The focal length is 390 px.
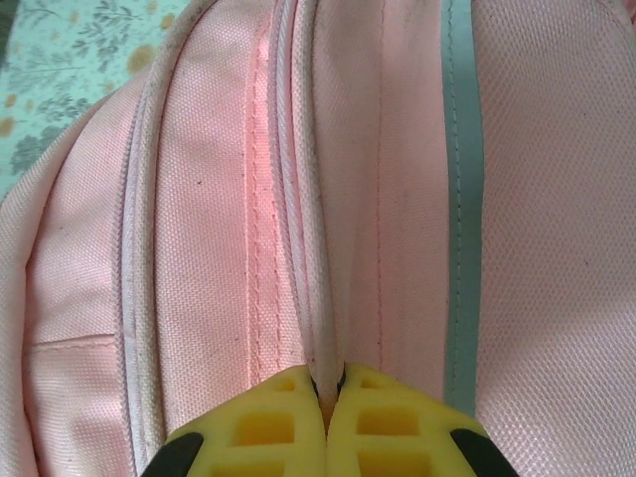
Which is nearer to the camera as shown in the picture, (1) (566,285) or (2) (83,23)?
(1) (566,285)

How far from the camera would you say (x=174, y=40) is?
0.369ft

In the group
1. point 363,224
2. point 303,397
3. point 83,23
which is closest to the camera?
point 303,397

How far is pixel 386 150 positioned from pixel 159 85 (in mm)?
66

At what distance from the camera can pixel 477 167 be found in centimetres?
10.5

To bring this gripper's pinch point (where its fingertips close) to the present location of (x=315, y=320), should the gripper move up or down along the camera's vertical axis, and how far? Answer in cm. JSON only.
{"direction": "up", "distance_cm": 1.9}

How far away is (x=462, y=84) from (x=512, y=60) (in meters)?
0.016

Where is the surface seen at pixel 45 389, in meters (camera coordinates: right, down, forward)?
(-0.081, 0.044, 0.113)

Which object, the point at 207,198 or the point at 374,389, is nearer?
the point at 374,389

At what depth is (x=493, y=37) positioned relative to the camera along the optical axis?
0.106m

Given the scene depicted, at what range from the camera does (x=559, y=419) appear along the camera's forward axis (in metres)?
0.100

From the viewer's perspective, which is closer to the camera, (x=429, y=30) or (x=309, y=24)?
(x=309, y=24)

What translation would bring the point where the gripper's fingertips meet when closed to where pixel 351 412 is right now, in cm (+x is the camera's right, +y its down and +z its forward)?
(0.4, -0.5, -2.5)

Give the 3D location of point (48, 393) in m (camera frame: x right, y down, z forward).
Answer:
(-0.080, 0.045, 0.113)

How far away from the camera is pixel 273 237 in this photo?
0.102m

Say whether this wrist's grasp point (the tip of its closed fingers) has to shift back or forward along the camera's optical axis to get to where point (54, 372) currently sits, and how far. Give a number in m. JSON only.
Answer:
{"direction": "forward", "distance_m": 0.019}

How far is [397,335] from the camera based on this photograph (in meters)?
0.105

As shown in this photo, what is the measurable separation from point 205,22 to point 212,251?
69 millimetres

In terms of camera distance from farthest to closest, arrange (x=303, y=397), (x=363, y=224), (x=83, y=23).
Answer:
(x=83, y=23)
(x=363, y=224)
(x=303, y=397)

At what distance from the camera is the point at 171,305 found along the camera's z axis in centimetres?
10.2

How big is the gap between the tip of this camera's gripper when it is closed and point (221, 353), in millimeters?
29

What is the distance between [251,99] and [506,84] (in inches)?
2.76

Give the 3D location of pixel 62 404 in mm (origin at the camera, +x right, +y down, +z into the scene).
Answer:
(-75, 48, 111)

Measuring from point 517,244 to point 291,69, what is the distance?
75mm

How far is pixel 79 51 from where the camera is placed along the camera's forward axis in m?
0.499

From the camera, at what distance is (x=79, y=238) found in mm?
117
